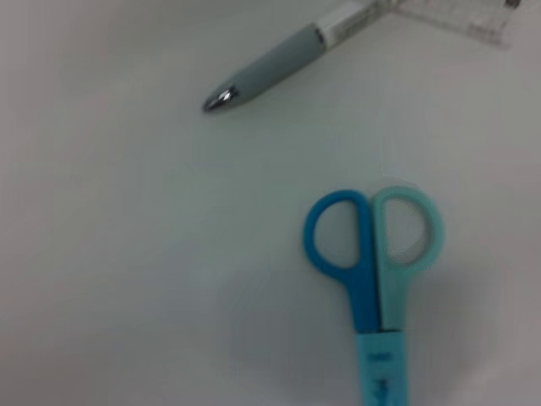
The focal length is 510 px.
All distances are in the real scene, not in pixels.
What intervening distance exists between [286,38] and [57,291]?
140 mm

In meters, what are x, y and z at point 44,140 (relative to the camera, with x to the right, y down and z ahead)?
(-0.098, -0.027, 0.219)

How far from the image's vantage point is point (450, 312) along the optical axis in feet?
0.648

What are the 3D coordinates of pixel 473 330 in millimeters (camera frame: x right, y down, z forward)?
(75, 48, 196)

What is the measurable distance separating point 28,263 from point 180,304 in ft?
0.216

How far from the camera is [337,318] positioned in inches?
7.90

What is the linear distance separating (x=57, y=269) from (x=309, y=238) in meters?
0.104

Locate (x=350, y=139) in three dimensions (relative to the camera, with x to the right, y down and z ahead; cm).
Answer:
(3.0, -2.7, 20.9)

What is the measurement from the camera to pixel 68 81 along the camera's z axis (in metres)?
0.221

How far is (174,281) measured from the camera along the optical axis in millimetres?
208

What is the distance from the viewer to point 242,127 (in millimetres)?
213

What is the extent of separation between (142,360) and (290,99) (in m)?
0.121

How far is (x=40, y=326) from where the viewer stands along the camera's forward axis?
0.209 metres

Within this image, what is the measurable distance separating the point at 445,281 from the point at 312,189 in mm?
63

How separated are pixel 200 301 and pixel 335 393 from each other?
6.3cm

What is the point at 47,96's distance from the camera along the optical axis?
221 mm

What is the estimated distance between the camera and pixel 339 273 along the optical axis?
201mm

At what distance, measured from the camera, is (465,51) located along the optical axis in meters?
0.209
